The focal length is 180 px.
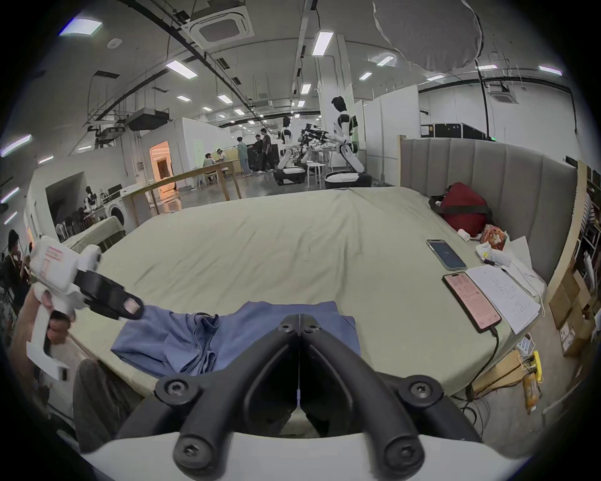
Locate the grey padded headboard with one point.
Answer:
[488,169]

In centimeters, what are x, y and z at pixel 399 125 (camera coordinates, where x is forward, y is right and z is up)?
(221.4, 161.7, 187.7)

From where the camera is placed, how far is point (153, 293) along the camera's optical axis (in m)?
0.344

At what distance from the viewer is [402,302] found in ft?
0.932

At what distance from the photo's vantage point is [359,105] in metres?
3.265

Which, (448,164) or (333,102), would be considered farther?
(333,102)

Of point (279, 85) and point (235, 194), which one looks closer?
point (235, 194)

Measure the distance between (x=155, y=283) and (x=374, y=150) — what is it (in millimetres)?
3948

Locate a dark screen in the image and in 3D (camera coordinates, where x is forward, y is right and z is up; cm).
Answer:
(446, 255), at (38.0, 39.9, -4.0)

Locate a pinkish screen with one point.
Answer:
(472,301)

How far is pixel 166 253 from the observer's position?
540mm

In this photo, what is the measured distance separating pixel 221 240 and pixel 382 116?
3.532m

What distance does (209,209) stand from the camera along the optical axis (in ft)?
3.469

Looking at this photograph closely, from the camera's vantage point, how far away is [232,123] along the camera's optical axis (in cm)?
646.8

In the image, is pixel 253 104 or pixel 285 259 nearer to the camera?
pixel 285 259

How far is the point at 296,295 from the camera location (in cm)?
33.4

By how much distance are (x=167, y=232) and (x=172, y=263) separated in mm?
410

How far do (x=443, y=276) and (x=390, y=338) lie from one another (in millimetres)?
217

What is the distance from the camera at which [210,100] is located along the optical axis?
563.4cm

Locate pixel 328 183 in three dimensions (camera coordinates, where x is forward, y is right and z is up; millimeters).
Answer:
(2539, 415, 843)
